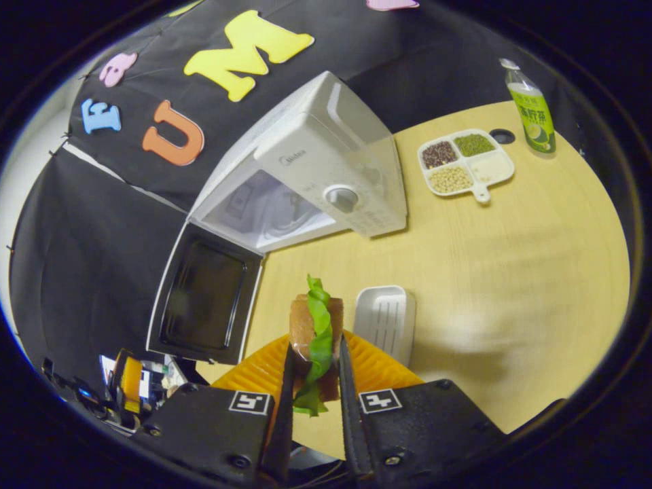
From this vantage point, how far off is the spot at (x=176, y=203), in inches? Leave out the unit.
41.1

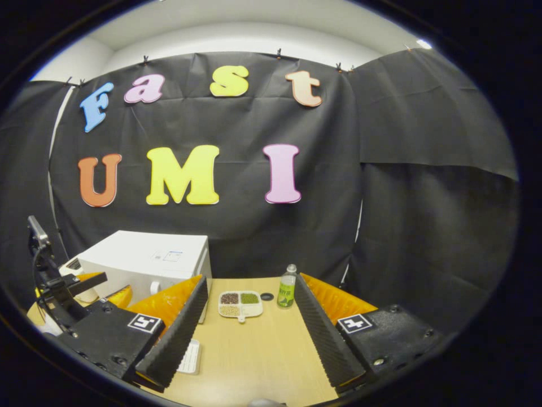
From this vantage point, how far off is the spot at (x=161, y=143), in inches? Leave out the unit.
27.8

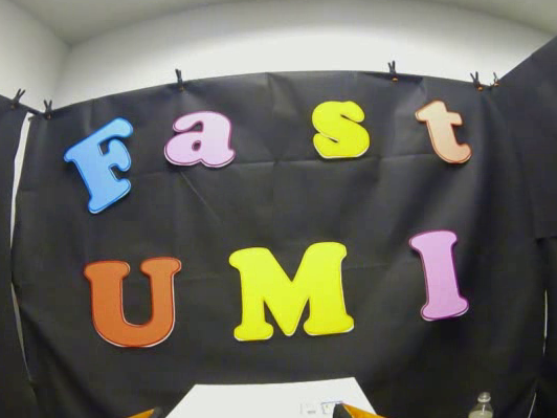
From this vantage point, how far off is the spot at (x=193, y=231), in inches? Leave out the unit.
36.8

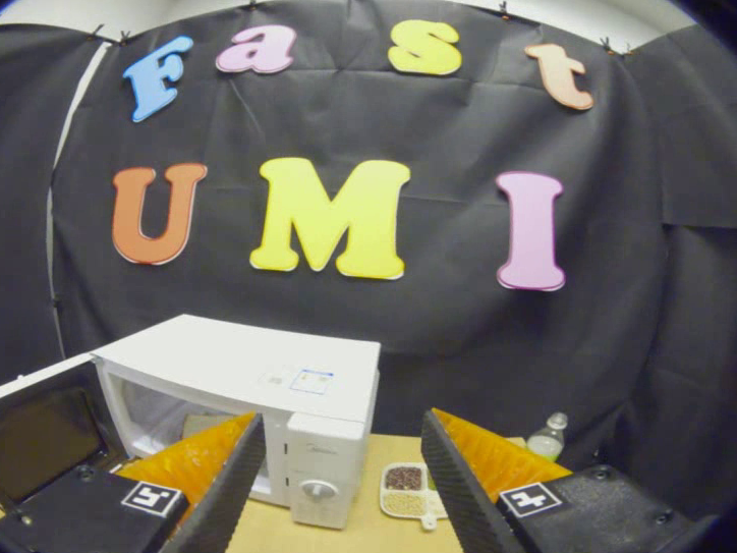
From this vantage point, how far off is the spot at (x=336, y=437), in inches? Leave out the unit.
11.4

